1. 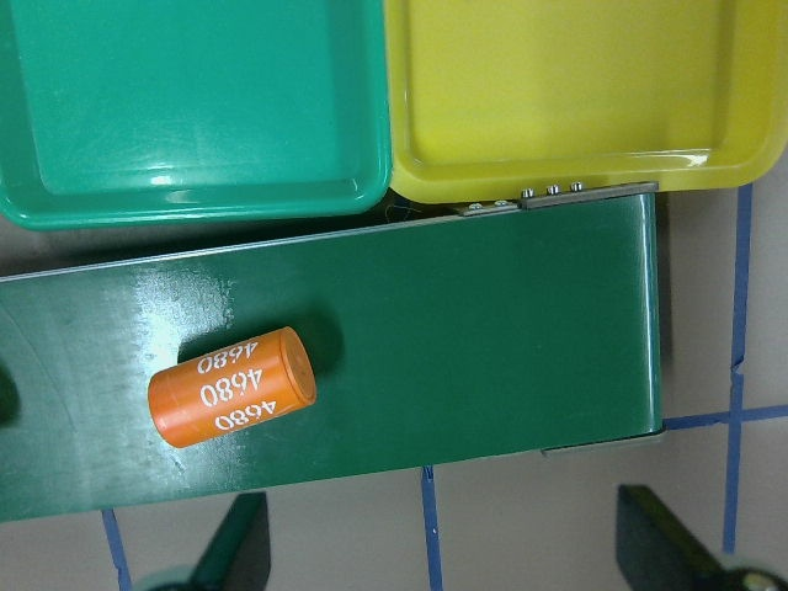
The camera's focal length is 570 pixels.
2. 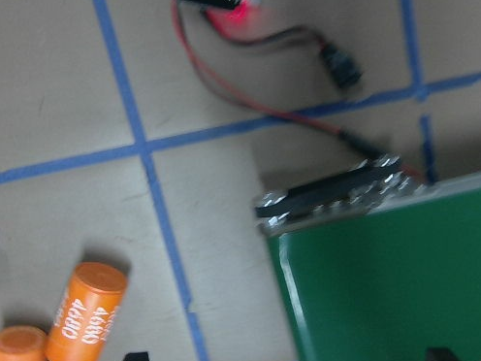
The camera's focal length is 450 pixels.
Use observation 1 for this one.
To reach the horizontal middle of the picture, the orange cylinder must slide right.
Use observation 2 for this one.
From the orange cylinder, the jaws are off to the right as seen in the photo.
